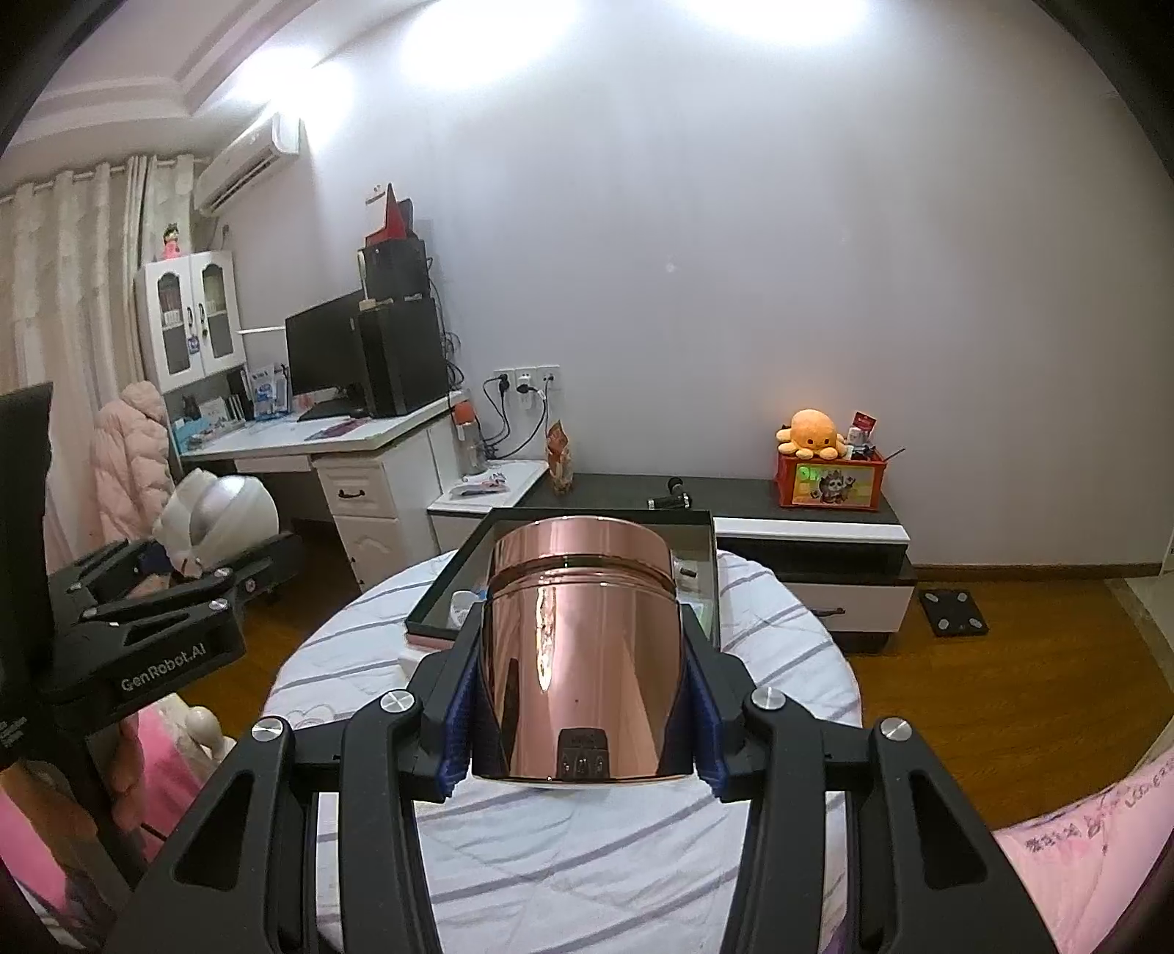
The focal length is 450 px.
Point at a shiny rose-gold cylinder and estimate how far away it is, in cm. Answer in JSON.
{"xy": [580, 634], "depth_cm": 8.5}
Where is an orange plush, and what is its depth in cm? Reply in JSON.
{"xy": [813, 435], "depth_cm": 113.2}
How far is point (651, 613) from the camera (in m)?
0.091
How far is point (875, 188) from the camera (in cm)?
89.8
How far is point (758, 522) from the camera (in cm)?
117.6
